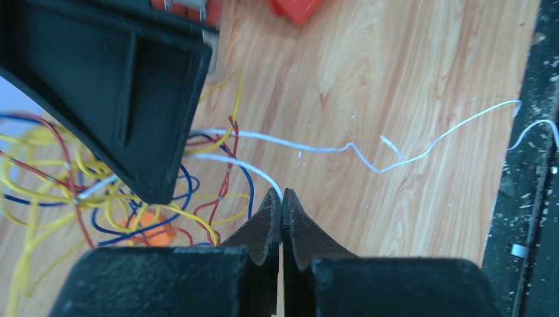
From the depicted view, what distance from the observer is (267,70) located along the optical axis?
38.9cm

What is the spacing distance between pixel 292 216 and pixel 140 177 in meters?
0.07

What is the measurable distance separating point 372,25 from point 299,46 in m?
0.10

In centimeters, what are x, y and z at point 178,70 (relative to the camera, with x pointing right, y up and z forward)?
(-3.9, 3.3, 10.4)

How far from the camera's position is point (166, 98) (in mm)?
108

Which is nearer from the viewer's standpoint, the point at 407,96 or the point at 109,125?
the point at 109,125

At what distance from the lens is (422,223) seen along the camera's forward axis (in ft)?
0.98

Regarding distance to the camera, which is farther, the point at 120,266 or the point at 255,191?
the point at 255,191

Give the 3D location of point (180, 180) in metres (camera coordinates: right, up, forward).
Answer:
(-0.145, -0.027, 0.398)

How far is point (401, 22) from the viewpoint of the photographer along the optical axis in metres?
0.35

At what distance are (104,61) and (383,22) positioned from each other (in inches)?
13.65

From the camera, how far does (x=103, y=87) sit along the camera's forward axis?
101 millimetres

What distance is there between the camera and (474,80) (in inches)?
12.22

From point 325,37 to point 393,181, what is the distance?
0.21 meters

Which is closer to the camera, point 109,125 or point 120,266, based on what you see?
point 120,266

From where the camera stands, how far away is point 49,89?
97 millimetres

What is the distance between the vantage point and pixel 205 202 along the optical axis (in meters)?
0.38
